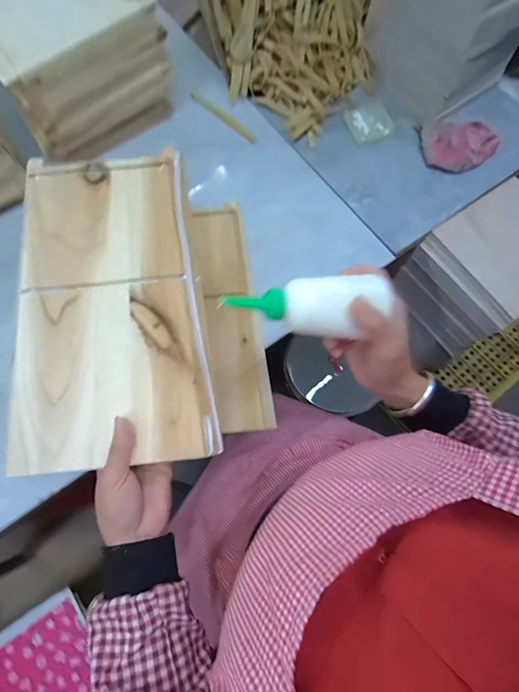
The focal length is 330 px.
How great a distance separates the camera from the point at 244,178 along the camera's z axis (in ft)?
1.936

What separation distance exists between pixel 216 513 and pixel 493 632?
461 mm

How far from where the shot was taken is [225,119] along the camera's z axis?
621mm

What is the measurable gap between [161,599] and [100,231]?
38.7 centimetres

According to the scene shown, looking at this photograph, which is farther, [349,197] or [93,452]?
[349,197]

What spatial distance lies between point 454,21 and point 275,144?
0.300 m

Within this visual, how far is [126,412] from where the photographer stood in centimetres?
35.4

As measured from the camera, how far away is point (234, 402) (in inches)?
18.10

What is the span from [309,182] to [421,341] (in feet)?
1.346

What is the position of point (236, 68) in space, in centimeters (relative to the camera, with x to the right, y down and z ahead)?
(-4.2, -50.6, 61.6)

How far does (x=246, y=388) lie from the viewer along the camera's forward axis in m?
0.471

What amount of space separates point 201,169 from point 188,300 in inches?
13.58

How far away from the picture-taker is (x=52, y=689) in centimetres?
61.0

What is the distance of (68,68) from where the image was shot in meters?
0.463

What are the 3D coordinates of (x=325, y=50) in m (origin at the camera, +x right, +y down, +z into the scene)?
(0.118, -0.532, 0.611)

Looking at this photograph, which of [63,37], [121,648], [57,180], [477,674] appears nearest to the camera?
[477,674]

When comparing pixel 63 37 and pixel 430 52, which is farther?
pixel 430 52

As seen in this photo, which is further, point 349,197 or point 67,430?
point 349,197

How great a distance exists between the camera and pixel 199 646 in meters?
0.307

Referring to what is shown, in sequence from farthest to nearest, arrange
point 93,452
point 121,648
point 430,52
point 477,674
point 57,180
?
point 430,52 > point 57,180 > point 93,452 > point 121,648 > point 477,674

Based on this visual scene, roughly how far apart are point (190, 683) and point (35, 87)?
0.713m

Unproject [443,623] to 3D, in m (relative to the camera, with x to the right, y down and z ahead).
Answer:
(0.089, 0.134, 0.159)

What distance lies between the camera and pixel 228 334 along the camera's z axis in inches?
18.94
